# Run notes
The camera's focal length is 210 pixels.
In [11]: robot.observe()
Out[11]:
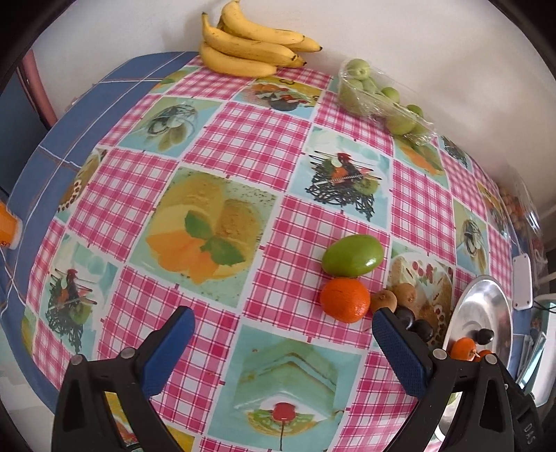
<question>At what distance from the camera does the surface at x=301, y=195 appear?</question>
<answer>21.5 centimeters</answer>
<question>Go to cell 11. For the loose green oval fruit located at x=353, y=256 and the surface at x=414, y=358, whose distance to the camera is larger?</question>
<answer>the loose green oval fruit located at x=353, y=256</answer>
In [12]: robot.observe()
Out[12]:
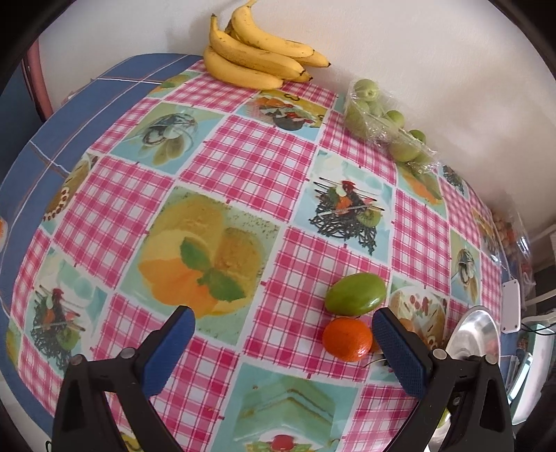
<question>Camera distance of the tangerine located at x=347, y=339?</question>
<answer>14.4 centimeters</answer>
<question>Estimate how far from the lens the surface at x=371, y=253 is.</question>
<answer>21.6 centimeters</answer>
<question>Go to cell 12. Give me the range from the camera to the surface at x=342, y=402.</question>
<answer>15.4 centimeters</answer>
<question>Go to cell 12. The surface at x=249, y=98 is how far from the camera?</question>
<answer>26.7 centimeters</answer>
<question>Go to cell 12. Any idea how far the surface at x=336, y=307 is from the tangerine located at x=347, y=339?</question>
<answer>3.1 centimeters</answer>
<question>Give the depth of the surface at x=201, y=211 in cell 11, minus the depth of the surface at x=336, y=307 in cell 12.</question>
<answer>2.7 centimeters</answer>
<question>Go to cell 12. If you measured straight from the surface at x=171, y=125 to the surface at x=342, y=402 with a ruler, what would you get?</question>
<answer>36.8 centimeters</answer>
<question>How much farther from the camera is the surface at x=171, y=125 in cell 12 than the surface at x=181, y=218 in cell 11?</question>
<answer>2.9 centimeters</answer>
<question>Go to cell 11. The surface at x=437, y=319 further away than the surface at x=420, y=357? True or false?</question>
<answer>true</answer>
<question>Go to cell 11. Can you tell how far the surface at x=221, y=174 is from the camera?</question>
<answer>20.9 centimeters</answer>
